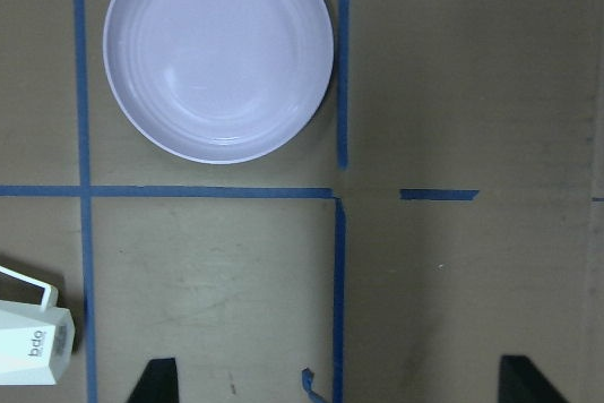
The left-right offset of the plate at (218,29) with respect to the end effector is 86 mm to the left.
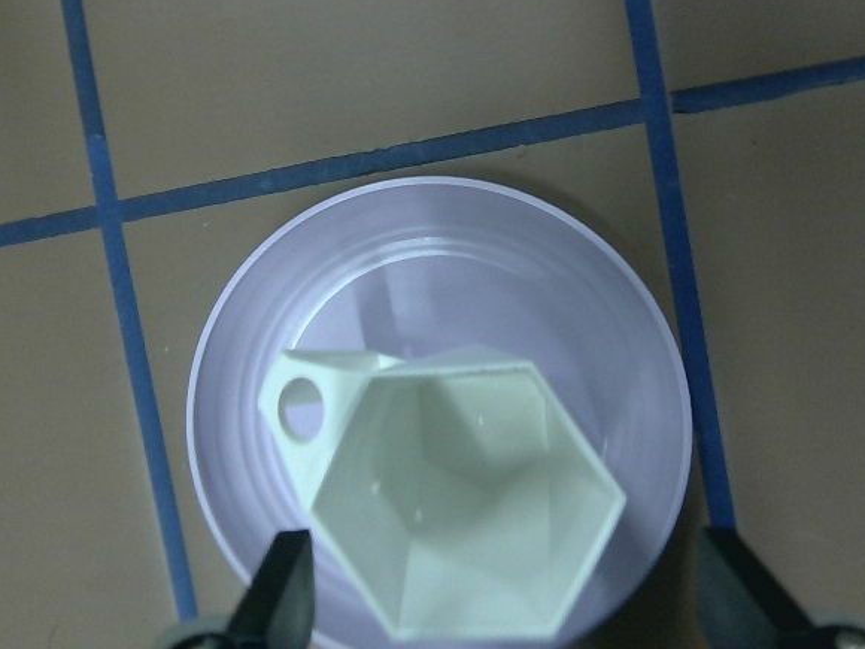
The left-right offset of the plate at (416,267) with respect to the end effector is 30 mm to the left.
